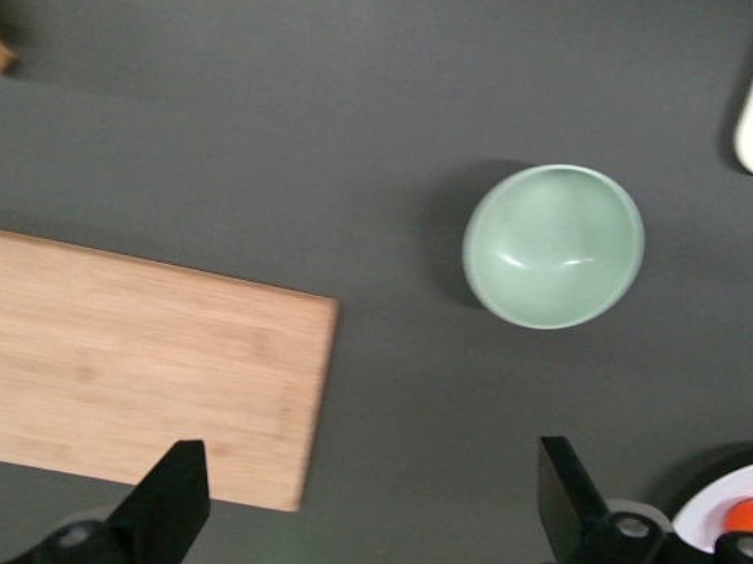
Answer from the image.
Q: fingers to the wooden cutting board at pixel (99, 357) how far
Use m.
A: around 0.445 meters
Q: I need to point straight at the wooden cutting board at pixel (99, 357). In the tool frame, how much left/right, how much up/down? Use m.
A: 0.274 meters to the left, 0.057 meters down
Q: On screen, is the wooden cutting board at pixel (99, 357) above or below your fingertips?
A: above
